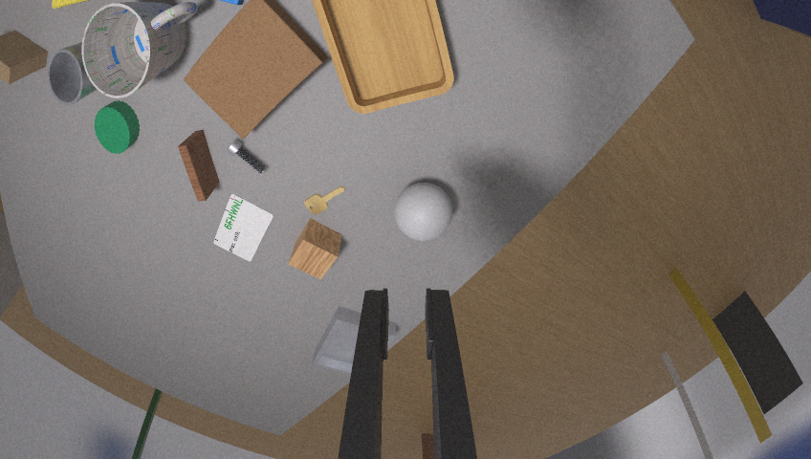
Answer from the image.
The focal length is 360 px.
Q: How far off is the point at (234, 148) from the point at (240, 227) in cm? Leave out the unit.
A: 10.9
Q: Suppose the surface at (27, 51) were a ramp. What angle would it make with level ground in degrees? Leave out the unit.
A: 90
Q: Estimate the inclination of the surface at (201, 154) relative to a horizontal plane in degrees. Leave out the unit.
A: 90
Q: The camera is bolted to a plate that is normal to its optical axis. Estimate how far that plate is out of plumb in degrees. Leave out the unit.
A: 53
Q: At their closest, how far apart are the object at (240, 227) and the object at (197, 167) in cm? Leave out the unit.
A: 1.9
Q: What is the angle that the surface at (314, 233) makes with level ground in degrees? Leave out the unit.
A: 90
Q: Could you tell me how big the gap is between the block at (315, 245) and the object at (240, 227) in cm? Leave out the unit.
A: 3.7
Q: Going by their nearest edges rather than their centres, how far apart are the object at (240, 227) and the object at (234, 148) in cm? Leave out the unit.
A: 4.6
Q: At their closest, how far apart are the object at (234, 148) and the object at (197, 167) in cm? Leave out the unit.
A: 2.6
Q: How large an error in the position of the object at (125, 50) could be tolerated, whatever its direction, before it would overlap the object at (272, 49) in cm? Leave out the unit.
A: 2.1
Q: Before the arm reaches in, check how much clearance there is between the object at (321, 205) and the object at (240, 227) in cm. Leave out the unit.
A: 4.3
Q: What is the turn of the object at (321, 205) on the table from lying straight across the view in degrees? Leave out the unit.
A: 31
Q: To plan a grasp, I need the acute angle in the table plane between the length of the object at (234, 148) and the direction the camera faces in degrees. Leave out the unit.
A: 40
